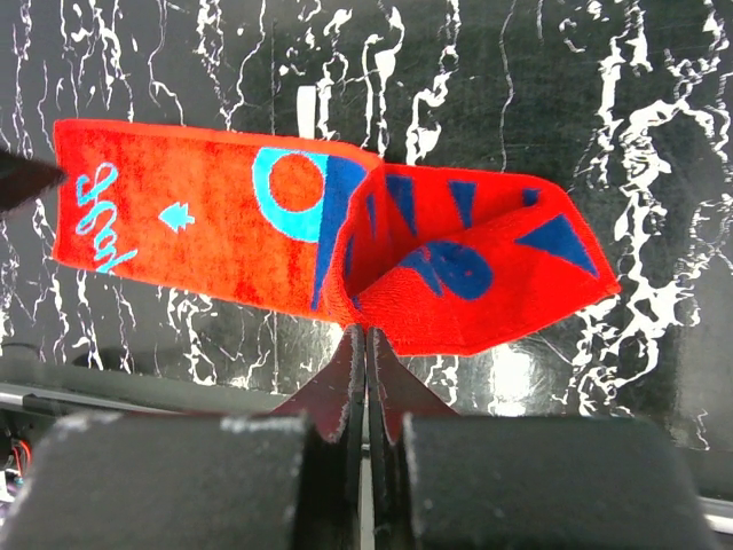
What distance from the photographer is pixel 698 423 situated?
0.282 metres

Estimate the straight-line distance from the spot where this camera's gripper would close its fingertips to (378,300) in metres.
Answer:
0.049

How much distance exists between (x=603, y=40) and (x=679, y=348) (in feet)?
0.648

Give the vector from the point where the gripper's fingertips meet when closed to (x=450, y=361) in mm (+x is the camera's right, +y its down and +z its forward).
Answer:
(60, 40, 177)

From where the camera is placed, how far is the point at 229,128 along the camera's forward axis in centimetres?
35.6

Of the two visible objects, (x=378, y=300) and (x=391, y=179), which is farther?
(x=391, y=179)

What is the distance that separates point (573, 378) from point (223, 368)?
278 mm

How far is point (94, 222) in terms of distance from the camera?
1.325ft

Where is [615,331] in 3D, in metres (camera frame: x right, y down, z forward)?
(0.159, 0.034, 0.290)

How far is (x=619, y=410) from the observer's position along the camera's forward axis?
0.971ft

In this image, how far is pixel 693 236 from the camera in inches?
10.64

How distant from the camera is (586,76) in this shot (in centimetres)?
27.7

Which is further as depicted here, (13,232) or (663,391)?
(13,232)

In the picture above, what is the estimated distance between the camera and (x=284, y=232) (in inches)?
13.72

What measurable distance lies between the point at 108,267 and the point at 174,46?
20.2 cm

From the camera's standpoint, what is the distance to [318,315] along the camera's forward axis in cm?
34.9

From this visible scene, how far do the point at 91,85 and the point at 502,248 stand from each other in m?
0.381

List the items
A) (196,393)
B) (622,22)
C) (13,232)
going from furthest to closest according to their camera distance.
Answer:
1. (13,232)
2. (196,393)
3. (622,22)

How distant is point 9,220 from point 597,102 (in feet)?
1.748

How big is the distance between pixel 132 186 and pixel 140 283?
0.283ft

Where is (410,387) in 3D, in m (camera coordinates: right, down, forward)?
(0.008, 0.022, 0.093)

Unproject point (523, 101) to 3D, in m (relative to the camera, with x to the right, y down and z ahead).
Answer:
(0.099, -0.116, 0.289)

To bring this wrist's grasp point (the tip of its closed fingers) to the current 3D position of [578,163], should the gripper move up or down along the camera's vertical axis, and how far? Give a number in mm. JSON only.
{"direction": "up", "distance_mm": 94}

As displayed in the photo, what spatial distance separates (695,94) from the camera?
26.1 cm

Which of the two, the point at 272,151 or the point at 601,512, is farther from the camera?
the point at 272,151

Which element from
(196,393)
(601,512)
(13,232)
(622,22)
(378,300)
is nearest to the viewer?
(601,512)

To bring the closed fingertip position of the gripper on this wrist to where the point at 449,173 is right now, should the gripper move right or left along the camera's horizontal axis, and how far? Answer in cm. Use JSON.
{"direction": "right", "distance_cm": 5.4}
